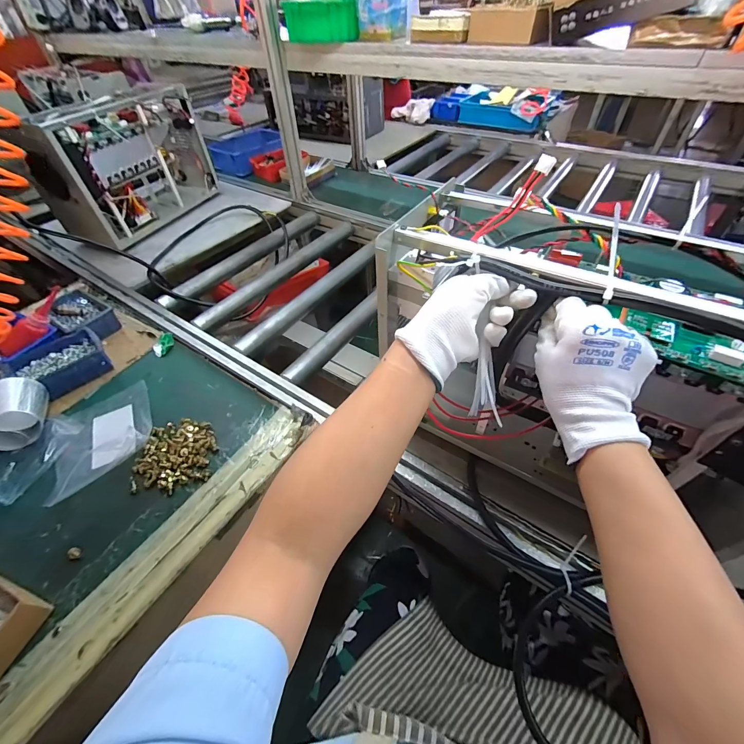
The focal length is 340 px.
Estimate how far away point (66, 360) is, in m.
0.604
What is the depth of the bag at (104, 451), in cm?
54.3
